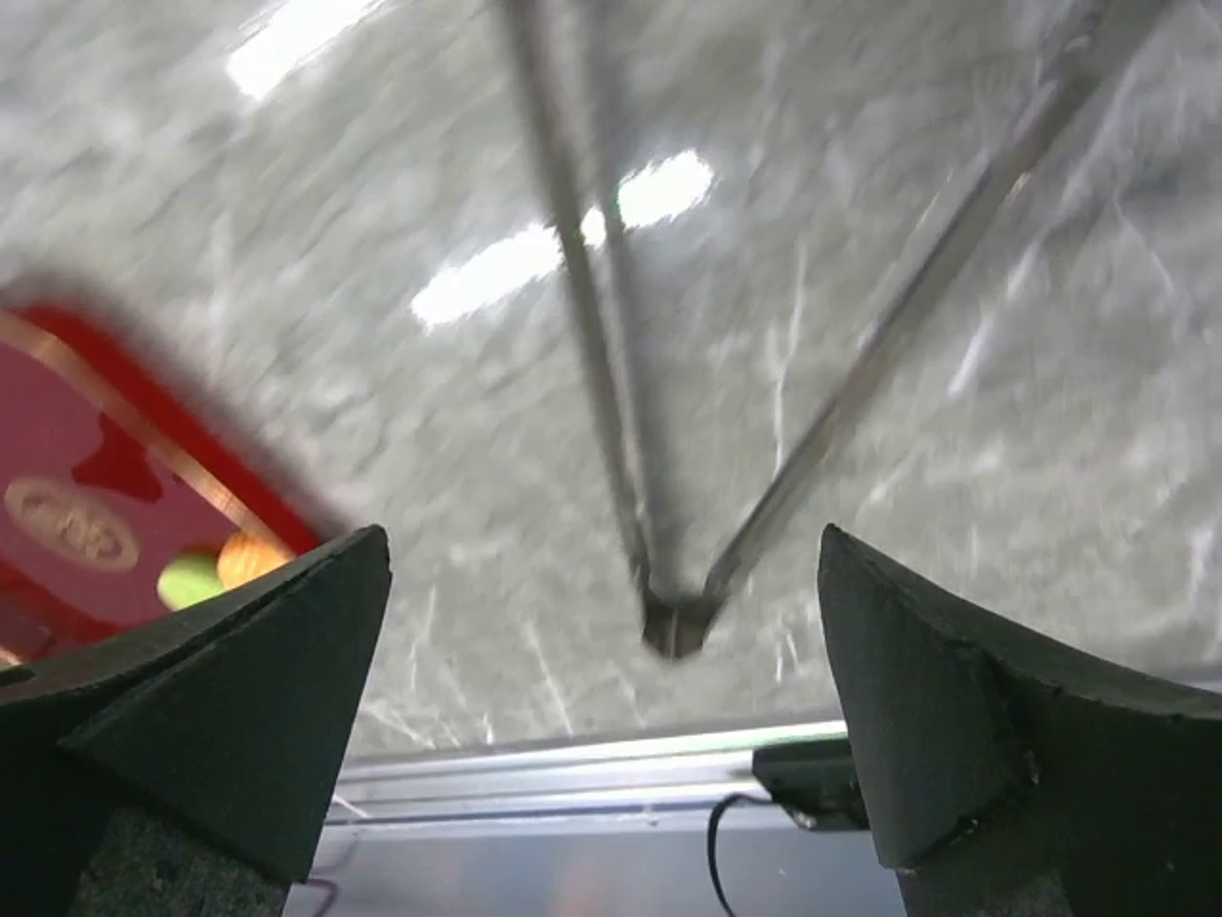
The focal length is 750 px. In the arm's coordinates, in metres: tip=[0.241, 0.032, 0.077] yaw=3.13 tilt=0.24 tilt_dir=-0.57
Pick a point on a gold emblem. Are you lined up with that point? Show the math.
Gold emblem: pixel (65, 520)
Spot straight below the gripper: (661, 347)
Error right in the image ≈ -0.251 m
Error up in the image ≈ -0.116 m
Image right, in the arm's axes = (cos(yaw), sin(yaw)) = (cos(3.13), sin(3.13)) = (-1.000, 0.012)
Image up, in the arm's axes = (-sin(yaw), cos(yaw)) = (-0.012, -1.000)
Move = error right * image right + error up * image up = -0.251 * (-1.000, 0.012) + (-0.116) * (-0.012, -1.000) = (0.252, 0.113) m
New position = tip + move = (0.241, 0.032) + (0.252, 0.113) = (0.493, 0.145) m
Length of the move = sqrt(0.252^2 + 0.113^2) = 0.276 m
Lined up (within 0.02 m)? 0.276 >= 0.02, so no
